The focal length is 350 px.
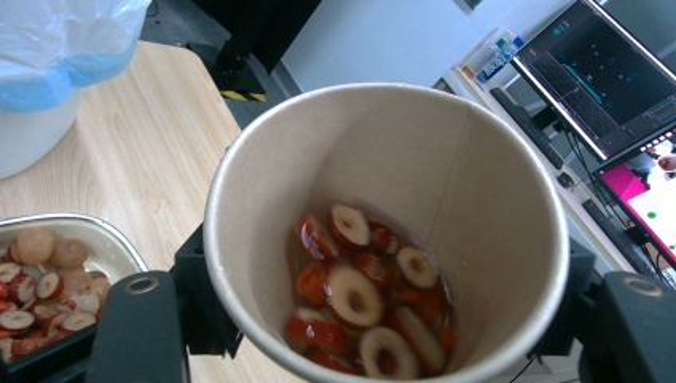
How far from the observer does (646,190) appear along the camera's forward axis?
4.373ft

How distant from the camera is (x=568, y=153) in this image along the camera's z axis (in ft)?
5.216

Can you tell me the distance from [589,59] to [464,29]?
0.557 metres

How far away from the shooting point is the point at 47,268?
0.220 metres

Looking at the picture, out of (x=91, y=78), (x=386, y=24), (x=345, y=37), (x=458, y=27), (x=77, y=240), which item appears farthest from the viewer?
(x=345, y=37)

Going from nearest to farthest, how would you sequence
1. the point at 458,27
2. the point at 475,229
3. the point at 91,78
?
the point at 475,229 → the point at 91,78 → the point at 458,27

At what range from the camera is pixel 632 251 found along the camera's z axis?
4.155 ft

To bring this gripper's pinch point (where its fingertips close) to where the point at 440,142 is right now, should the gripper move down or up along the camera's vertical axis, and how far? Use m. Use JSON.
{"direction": "up", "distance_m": 0.020}

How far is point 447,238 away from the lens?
11.1 centimetres

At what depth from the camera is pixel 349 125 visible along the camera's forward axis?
10.2 centimetres

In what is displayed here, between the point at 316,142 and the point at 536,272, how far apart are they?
6.4 cm

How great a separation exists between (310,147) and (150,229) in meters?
0.361

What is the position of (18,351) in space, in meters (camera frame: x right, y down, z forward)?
(-0.163, 0.082, 0.177)

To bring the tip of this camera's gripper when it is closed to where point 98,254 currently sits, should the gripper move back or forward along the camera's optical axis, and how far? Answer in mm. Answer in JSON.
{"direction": "forward", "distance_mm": 132}

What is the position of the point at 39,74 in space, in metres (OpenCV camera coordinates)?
(-0.206, -0.081, 0.237)

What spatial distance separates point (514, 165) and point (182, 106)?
1.791 feet

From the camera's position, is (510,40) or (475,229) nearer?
(475,229)

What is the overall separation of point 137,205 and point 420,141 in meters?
0.393

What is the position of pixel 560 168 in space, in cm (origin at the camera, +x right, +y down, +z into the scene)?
(89.1, -9.1, 137.3)

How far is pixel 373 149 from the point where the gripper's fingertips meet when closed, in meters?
0.020

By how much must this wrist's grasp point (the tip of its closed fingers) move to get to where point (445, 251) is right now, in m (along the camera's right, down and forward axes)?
(0.026, 0.013, 0.000)

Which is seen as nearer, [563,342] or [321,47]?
[563,342]

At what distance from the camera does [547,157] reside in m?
1.366

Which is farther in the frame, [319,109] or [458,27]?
[458,27]

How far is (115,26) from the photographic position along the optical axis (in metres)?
0.265

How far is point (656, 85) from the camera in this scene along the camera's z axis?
1284 mm

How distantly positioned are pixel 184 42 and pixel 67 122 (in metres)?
1.375
